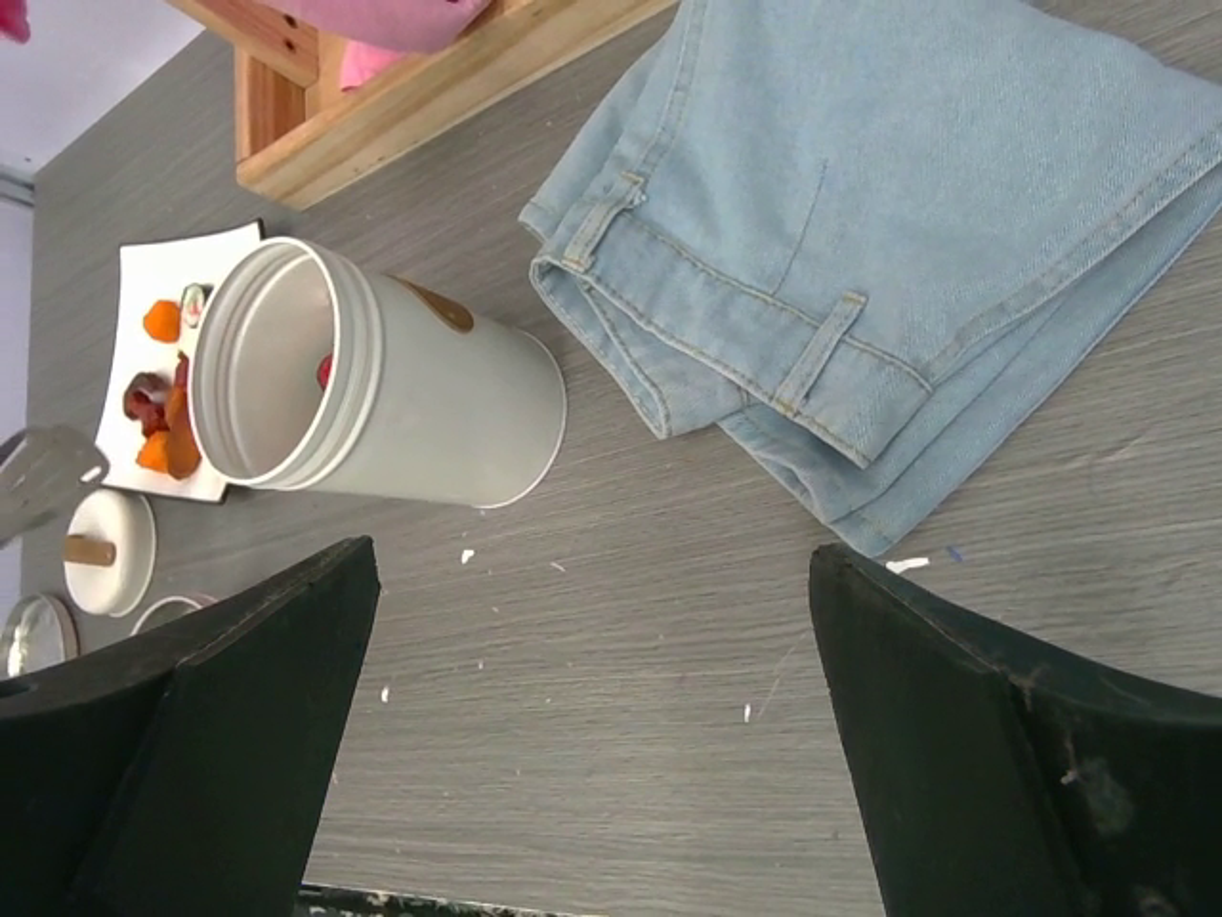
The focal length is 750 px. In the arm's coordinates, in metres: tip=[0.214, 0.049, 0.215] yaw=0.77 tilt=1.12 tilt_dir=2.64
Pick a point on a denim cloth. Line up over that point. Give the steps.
Denim cloth: at (842, 228)
Going straight down, the gripper lands at: (846, 572)
Error right in the picture ≈ 0.011 m
Error up in the picture ≈ 0.147 m
Picture right, in the arm's axes = (cos(yaw), sin(yaw)) = (cos(0.77), sin(0.77)) = (0.718, 0.696)
Picture up, in the arm's axes = (-sin(yaw), cos(yaw)) = (-0.696, 0.718)
Move = error right × picture right + error up × picture up = 0.011 × (0.718, 0.696) + 0.147 × (-0.696, 0.718) = (-0.094, 0.113) m
New position = tip + move = (0.214, 0.049) + (-0.094, 0.113) = (0.120, 0.162) m
Length of the move = √((-0.094)² + 0.113²) = 0.147 m
Lined up before moving (within 0.02 m)? 0.147 ≥ 0.02, so no
